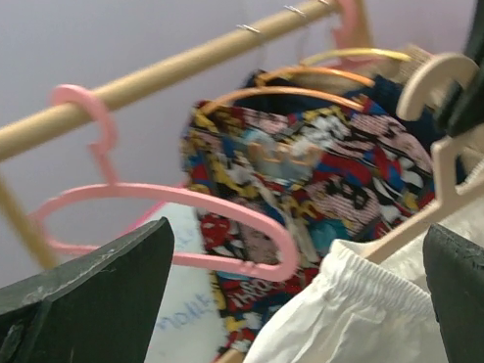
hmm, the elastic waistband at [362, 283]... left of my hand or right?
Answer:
right
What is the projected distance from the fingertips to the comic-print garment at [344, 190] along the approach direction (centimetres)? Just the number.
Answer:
28.2
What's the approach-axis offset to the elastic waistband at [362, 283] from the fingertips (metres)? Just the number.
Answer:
0.049
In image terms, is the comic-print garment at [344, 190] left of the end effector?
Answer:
No.
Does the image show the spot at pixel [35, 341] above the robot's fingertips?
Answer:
No.
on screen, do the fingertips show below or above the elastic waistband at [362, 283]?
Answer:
Above.
